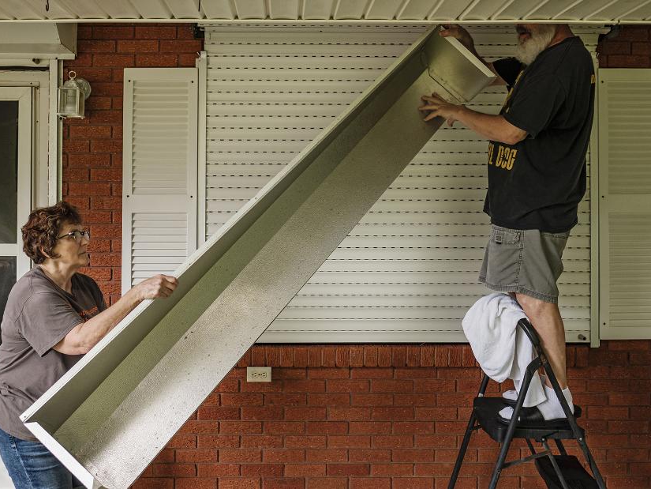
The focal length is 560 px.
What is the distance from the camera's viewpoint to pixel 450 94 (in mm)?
2700

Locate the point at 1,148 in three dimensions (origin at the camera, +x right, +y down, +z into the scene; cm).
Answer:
(-194, -58, 324)

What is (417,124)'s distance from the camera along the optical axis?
2.59 m

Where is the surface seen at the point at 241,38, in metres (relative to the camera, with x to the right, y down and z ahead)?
(-0.49, -1.19, 3.22)

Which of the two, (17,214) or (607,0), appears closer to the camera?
(607,0)

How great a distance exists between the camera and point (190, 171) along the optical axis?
322 cm

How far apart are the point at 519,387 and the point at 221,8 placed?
2.08 m

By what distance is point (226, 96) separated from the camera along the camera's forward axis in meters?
3.24

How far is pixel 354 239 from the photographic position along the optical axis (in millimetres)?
3298

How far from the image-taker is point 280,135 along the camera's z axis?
10.7 feet

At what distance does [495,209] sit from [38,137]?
8.54 feet

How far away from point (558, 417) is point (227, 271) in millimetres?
1546

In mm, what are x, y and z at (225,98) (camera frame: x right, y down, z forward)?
(-586, -851, 3238)

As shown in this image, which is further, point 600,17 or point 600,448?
point 600,448

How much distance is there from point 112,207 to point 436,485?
2.52 m

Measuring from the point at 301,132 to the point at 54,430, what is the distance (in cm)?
207

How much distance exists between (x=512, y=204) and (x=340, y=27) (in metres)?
1.50

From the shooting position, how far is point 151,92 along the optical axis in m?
3.22

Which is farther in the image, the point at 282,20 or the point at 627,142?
the point at 627,142

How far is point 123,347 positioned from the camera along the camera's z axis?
196 cm

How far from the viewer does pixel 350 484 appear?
333 centimetres
